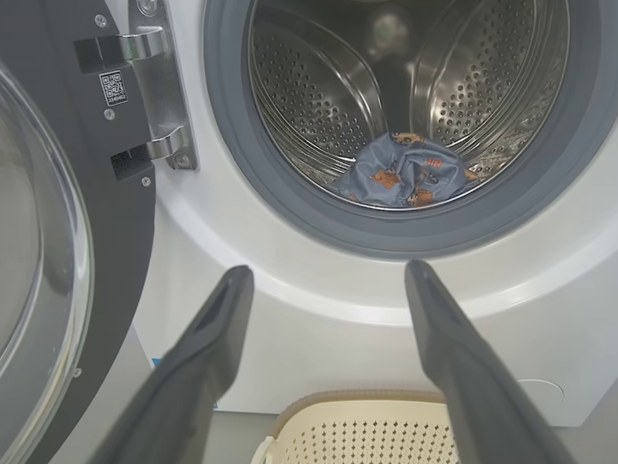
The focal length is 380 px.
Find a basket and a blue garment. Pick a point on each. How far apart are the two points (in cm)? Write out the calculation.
Basket: at (362, 443), depth ≈ 44.0 cm
Blue garment: at (407, 172), depth ≈ 44.6 cm
Difference in the image plane ≈ 32.1 cm
Depth difference = 44.6 - 44.0 = 0.6 cm
Straight-line distance = sqrt(difference in the image plane^2 + depth difference^2) = sqrt(32.1^2 + 0.6^2) = 32.1 cm
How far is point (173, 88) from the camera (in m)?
0.29
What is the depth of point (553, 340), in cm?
40.0
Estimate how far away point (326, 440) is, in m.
0.43
